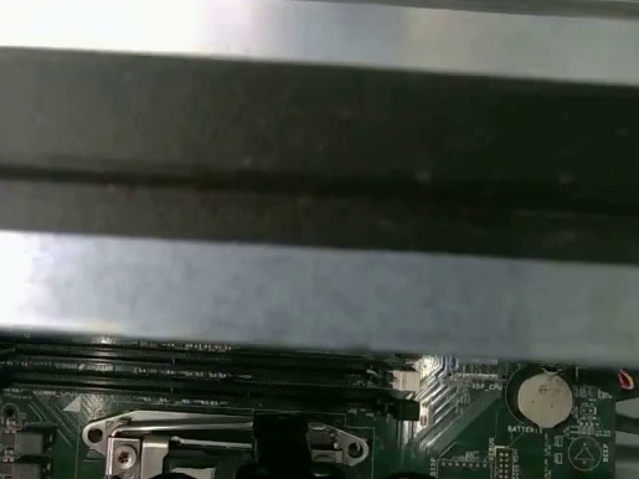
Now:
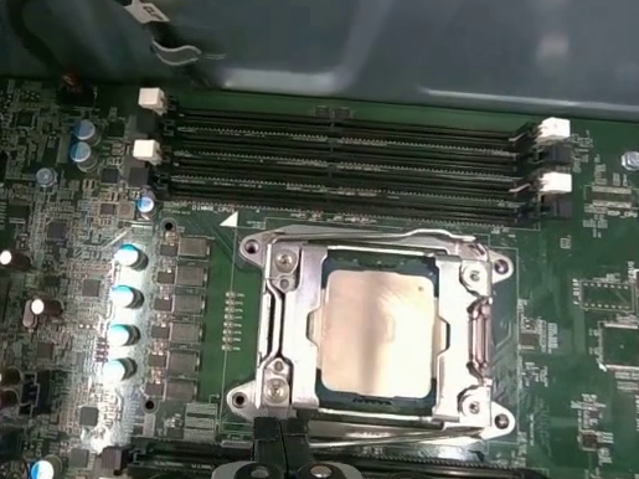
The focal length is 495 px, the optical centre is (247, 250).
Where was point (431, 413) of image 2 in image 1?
out of view
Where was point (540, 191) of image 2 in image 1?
[391, 385]
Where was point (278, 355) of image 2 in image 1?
out of view
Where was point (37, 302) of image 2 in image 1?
out of view
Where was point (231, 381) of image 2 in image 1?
out of view
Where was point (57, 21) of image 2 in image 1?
out of view
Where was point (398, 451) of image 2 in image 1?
out of view
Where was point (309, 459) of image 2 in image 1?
out of view
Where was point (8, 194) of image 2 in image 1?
out of view
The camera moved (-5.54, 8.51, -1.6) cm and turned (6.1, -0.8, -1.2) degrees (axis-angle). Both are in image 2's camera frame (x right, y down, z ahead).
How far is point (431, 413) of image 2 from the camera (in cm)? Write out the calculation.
Same point in image 1: out of view, so can't triangulate
Depth by eye ≈ 17.0 cm
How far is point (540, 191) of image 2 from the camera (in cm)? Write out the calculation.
Same point in image 1: (391, 385)
Lens distortion: small
With the camera's turn undone = (391, 385) rotated by (-6.1, 0.8, 1.2) degrees = (400, 447)
Parallax in y = 447 − 191 = 256 px
Pixels from centre = 447 − 250 = 197 px
Depth = (focal length × move down − pixels from centre × move ahead) ÷ parallax = (495 × 8.51 − 197 × (-1.6)) ÷ 256 = (4212.45 − (-315.2)) ÷ 256 = 4527.65 ÷ 256 = 17.7 cm
